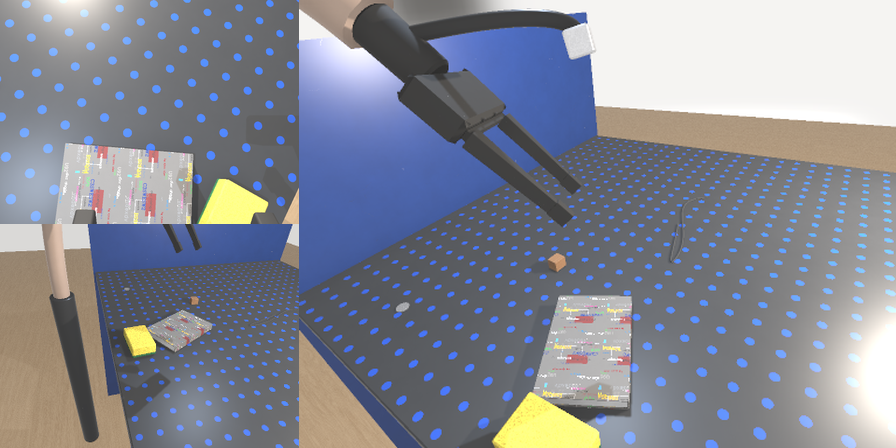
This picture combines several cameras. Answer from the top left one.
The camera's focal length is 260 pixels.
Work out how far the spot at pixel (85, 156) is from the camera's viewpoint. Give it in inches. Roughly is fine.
14 in
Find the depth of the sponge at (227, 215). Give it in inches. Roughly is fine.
14 in
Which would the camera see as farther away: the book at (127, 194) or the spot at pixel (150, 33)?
The spot at pixel (150, 33)
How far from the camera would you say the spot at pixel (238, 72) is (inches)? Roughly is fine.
17 in
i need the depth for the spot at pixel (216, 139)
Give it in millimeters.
403 mm
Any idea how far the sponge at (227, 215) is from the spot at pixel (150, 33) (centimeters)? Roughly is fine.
29 cm
